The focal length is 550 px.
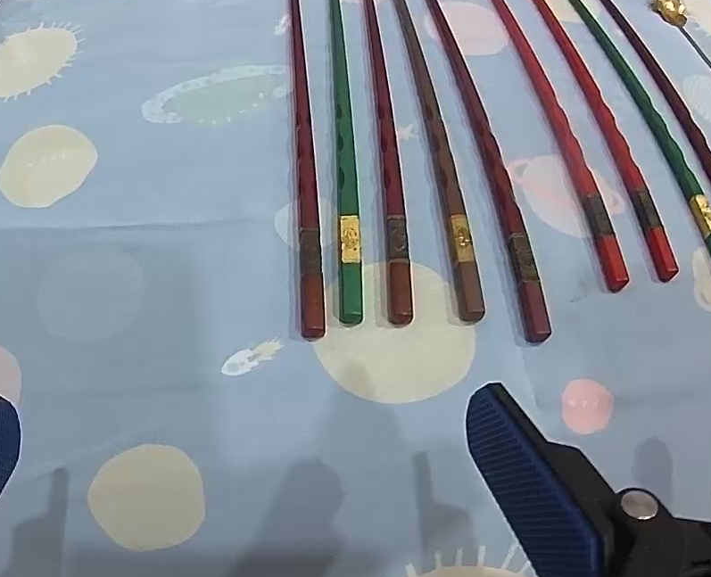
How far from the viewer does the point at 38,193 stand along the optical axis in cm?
19.7

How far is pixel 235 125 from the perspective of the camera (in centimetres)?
21.9

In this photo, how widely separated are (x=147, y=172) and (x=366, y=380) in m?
0.120

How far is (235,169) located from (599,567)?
0.185 meters

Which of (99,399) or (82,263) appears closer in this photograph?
(99,399)

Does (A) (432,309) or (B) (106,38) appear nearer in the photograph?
(A) (432,309)

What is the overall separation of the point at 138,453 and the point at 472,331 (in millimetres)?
113

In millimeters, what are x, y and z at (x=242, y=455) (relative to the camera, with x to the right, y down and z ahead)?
(-32, 50, 156)

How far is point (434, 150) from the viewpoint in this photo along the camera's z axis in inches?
8.51

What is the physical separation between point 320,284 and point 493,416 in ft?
0.292

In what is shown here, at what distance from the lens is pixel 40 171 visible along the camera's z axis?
7.99 inches

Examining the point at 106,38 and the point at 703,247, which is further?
the point at 106,38

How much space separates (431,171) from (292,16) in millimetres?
121

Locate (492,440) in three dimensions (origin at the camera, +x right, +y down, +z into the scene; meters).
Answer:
(0.030, 0.032, 0.110)

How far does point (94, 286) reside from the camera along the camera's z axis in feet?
0.588

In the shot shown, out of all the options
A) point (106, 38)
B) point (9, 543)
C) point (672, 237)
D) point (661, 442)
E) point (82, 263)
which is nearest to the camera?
point (9, 543)

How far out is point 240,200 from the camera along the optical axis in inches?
7.91

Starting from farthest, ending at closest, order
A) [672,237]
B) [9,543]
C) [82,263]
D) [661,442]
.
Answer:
1. [672,237]
2. [82,263]
3. [661,442]
4. [9,543]

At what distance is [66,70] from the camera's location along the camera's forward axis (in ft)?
0.775

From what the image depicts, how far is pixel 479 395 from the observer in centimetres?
11.8

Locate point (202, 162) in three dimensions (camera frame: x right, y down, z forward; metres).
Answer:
(-0.060, -0.050, 0.209)

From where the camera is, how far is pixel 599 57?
25.8 centimetres

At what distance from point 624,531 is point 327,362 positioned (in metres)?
0.114
